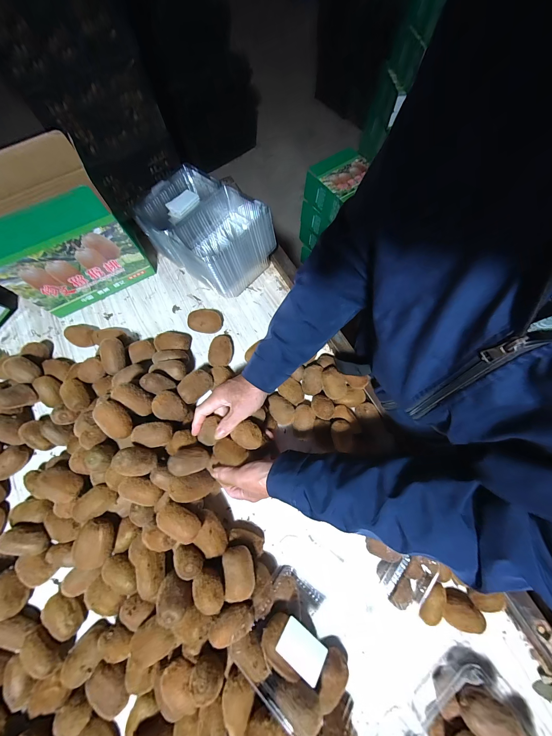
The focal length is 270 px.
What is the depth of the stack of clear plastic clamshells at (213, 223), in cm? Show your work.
Opposite edges: (152, 188), (268, 266)
Real span ≈ 30.1 cm
Apparent span = √((268 − 152)² + (266 − 188)²) = 140 px
Depth = focal length × real span ÷ apparent span = 270 × 30.1 ÷ 140 = 58.0 cm
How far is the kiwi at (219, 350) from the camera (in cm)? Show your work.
Opposite edges: (221, 334), (221, 366)
Real span ≈ 6.5 cm
Apparent span = 366 − 334 = 32 px
Depth = focal length × real span ÷ apparent span = 270 × 6.5 ÷ 32 = 54.8 cm
